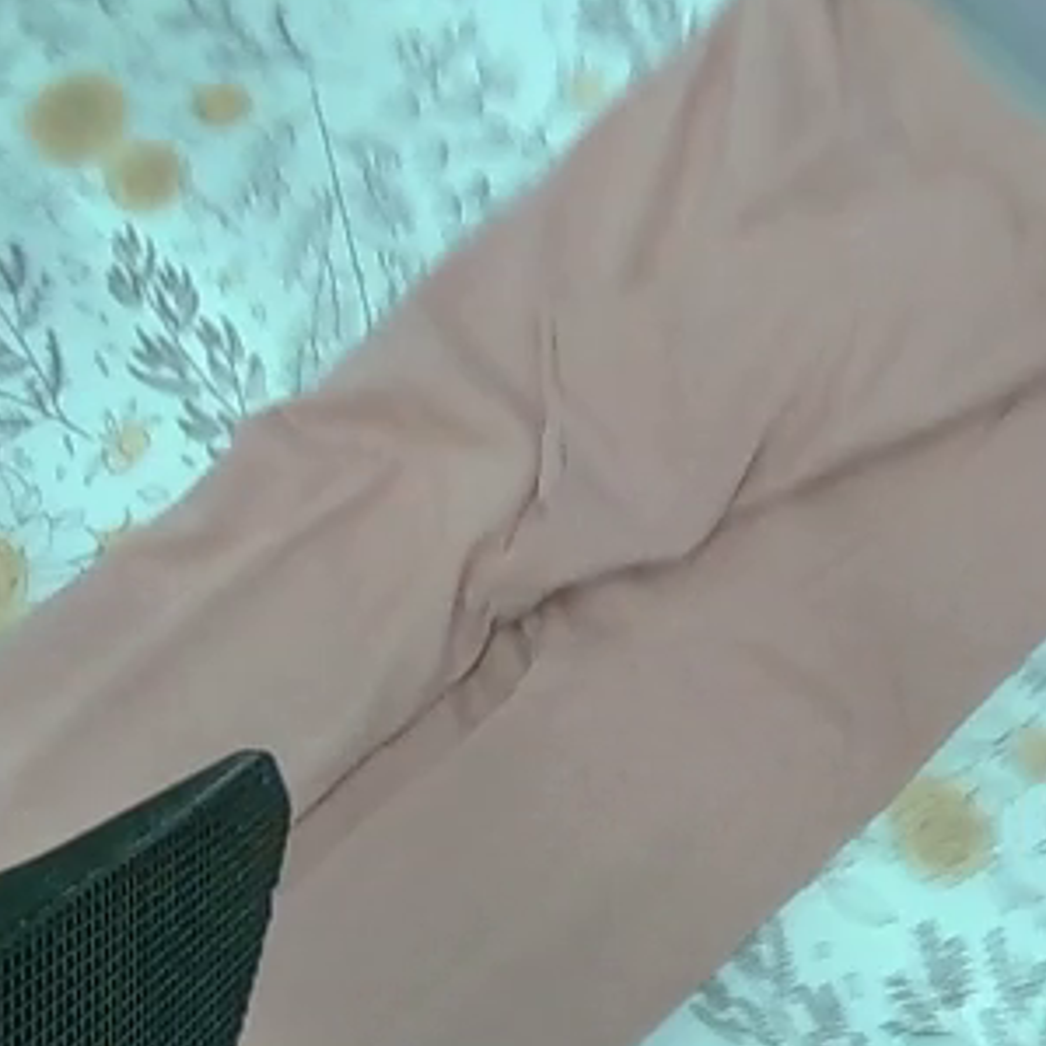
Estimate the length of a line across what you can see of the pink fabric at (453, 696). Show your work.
Actual size ≈ 22.7 cm
Edges: (228, 454), (709, 971)
Apparent size = √((709 - 228)² + (971 - 454)²) = 706 px
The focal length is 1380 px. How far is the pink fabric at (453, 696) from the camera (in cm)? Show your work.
Distance from the camera = focal length · actual size / apparent size = 1380 · 22.7 / 706 = 44.4 cm
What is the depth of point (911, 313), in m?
0.448
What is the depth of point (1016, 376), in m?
0.436
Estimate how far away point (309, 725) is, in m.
0.424
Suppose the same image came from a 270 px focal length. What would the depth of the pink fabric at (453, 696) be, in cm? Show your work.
Distance from the camera = focal length · actual size / apparent size = 270 · 22.7 / 706 = 8.7 cm
